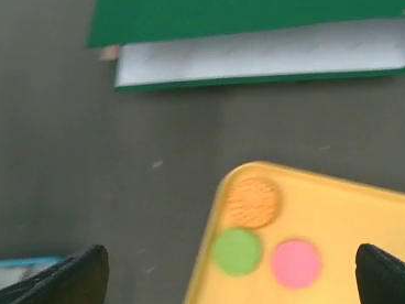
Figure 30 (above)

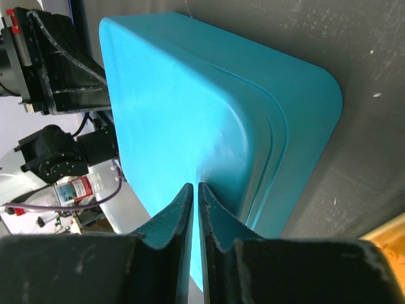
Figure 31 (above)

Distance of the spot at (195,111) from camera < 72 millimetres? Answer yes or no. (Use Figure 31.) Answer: no
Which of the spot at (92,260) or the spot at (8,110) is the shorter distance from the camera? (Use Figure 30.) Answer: the spot at (92,260)
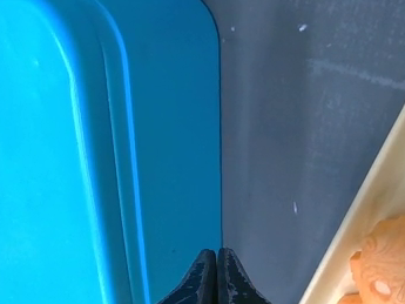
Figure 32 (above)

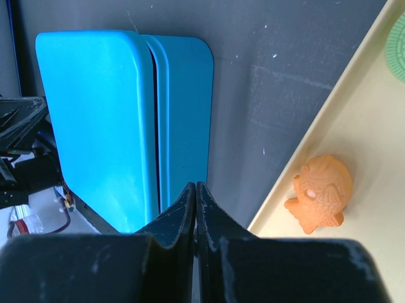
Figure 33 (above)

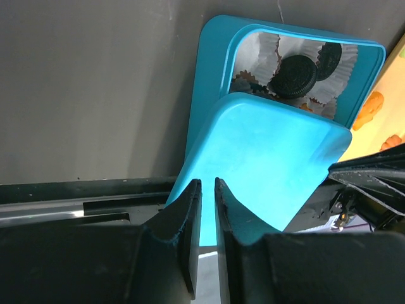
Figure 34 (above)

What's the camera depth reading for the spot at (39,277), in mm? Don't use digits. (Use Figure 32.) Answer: two hundred two millimetres
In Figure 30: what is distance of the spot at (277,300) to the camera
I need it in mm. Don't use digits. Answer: three hundred seventy-one millimetres
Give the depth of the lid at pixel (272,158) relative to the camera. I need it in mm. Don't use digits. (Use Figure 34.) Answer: two hundred thirty-nine millimetres
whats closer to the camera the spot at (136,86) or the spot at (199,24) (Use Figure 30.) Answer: the spot at (199,24)
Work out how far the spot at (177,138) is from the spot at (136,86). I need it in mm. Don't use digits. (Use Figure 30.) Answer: sixty-five millimetres
